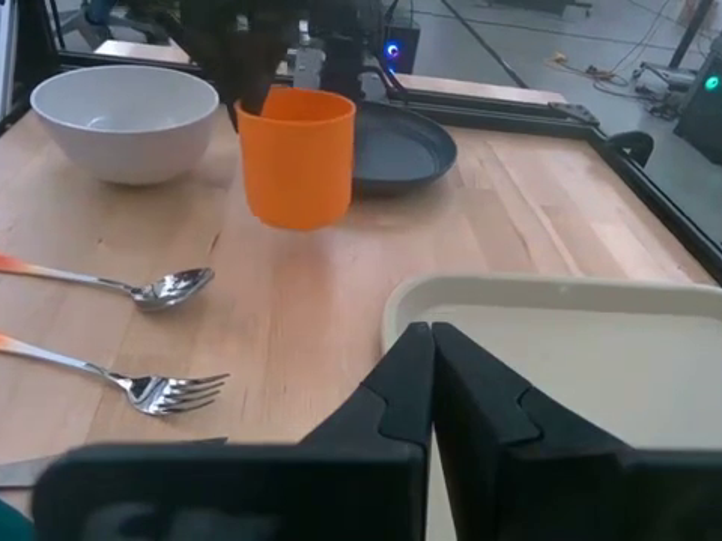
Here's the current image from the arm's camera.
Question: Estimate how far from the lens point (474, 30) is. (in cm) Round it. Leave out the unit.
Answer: 387

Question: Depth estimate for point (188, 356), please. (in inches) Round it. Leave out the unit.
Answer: 13

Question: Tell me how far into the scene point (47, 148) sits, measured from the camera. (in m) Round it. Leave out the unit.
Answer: 0.50

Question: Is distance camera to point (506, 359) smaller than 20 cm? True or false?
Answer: false

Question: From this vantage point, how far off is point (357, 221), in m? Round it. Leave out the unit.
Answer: 0.47

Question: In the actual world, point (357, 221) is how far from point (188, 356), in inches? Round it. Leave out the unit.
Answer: 8

